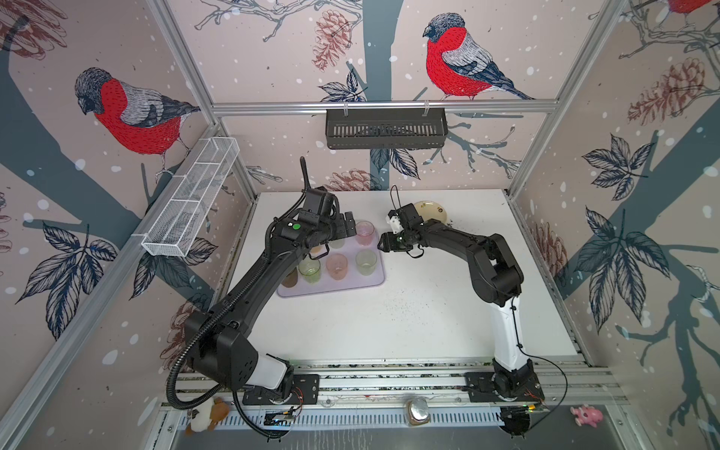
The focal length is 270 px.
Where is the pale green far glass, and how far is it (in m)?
(366, 260), 0.992 m
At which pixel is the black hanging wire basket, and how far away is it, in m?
(368, 129), 1.074 m
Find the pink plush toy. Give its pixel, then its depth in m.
(589, 415), 0.682 m
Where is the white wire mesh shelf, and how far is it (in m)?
(171, 233), 0.706 m
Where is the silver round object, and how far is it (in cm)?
(416, 414), 62.0 cm
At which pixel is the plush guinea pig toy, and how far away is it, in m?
(205, 417), 0.685 m
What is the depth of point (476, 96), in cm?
94.3
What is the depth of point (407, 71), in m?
0.889
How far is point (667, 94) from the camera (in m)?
0.597
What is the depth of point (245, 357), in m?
0.431
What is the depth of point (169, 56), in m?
0.783
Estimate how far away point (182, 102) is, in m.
0.834
